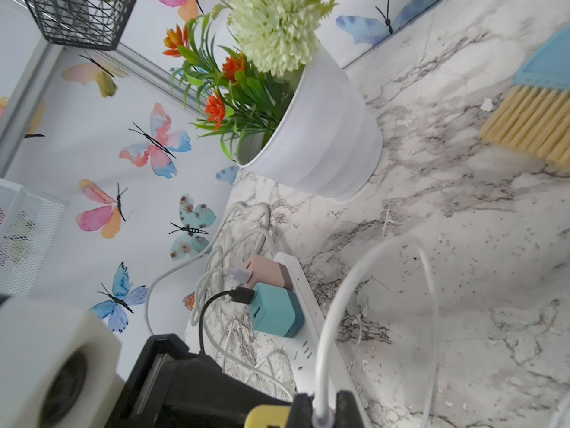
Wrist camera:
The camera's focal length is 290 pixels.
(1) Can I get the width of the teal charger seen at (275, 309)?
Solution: 5.2 centimetres, roughly.
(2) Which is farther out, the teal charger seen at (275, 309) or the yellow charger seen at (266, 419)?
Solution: The teal charger.
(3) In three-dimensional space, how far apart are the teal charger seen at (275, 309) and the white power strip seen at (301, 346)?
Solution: That's roughly 4.1 centimetres.
